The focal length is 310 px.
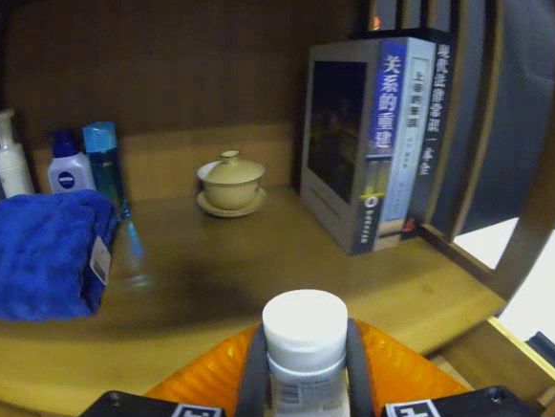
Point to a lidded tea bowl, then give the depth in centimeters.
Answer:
(231, 183), 36.1 centimeters

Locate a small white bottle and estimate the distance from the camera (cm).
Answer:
(305, 353), 10.8 cm

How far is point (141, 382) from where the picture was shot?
0.176 meters

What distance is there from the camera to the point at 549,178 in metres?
0.186

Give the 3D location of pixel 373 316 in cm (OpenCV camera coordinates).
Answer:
(7.9, 10.5, 24.1)

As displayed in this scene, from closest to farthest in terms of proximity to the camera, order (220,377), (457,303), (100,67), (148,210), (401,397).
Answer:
(401,397)
(220,377)
(457,303)
(100,67)
(148,210)

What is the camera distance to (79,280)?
8.63 inches

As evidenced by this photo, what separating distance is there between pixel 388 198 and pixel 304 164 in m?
0.147

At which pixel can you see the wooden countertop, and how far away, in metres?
(185, 296), 0.266 metres

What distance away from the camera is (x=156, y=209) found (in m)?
0.414

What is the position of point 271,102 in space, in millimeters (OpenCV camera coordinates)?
(-10, -172, 423)

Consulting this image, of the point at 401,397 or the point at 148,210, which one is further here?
the point at 148,210

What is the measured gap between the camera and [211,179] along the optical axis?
0.372m

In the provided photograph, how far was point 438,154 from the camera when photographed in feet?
0.974

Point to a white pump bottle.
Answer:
(10,154)

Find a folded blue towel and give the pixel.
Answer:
(32, 257)

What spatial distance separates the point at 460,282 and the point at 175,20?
486 millimetres

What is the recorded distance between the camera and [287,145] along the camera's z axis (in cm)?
46.6

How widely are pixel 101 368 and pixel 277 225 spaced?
0.271m

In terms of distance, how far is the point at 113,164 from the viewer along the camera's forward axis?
13.93 inches

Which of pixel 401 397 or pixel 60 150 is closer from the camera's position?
pixel 401 397
